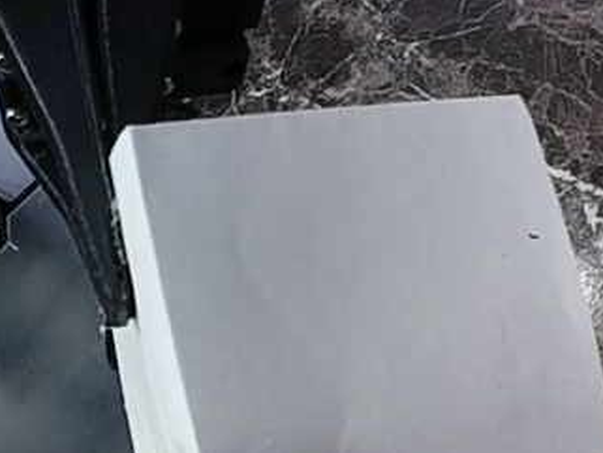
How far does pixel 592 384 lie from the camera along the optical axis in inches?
5.11

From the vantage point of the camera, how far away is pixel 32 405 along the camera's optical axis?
0.555m

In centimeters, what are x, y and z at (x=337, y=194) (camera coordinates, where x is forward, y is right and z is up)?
(11.6, 0.6, 0.6)

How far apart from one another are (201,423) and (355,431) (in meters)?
0.027

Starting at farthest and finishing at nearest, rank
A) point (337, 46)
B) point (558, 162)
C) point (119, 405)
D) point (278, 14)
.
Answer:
point (278, 14), point (337, 46), point (119, 405), point (558, 162)

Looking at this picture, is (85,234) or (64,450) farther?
(64,450)

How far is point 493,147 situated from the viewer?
0.132 metres

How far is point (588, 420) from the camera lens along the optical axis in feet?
0.418

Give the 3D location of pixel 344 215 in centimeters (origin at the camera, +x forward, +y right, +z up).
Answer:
(11.6, 0.8, 0.2)

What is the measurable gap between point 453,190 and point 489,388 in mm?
39

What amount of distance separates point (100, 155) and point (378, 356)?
63 mm

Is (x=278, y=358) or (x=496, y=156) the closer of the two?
(x=278, y=358)

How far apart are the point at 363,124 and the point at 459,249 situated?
30mm

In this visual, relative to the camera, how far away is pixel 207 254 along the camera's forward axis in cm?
10.6

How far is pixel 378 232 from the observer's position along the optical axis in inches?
4.64

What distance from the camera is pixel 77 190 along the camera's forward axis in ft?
0.374

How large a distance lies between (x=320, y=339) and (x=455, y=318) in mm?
28

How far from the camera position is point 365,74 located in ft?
1.782

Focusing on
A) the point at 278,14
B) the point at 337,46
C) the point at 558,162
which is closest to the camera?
the point at 558,162

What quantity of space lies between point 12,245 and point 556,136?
2.039ft

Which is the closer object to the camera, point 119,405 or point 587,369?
point 587,369

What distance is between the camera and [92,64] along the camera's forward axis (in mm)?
120

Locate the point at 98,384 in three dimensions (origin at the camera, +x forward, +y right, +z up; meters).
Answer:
(0.520, -0.171, -0.137)
